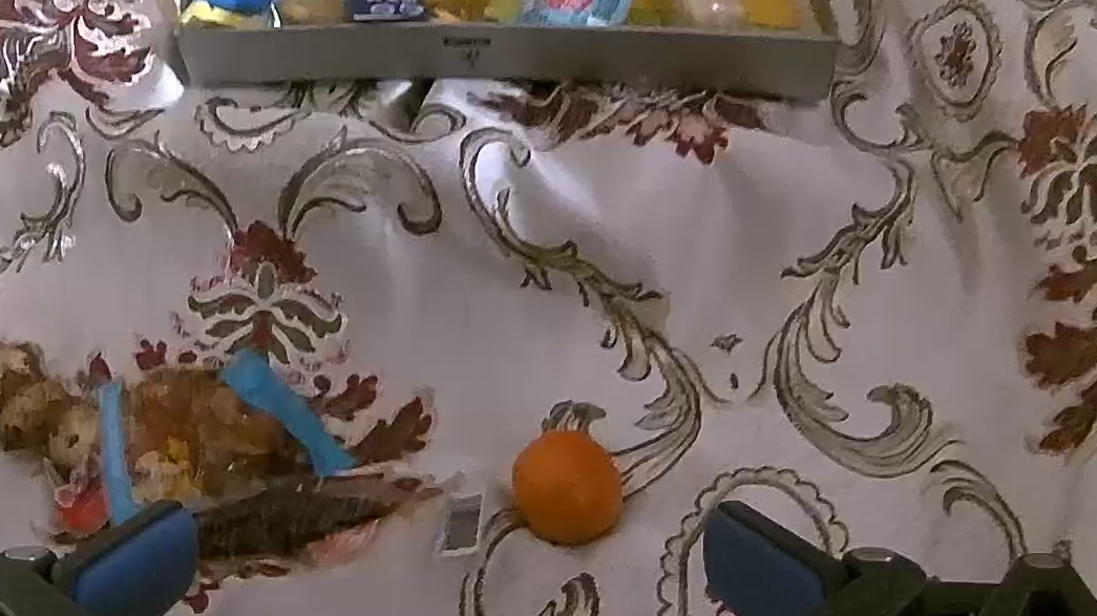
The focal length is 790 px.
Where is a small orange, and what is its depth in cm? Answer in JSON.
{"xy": [566, 484], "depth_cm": 24.3}
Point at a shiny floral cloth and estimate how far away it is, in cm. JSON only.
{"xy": [963, 313], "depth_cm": 27.7}
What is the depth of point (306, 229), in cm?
32.1
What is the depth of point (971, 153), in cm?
31.2
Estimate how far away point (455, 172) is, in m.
0.301
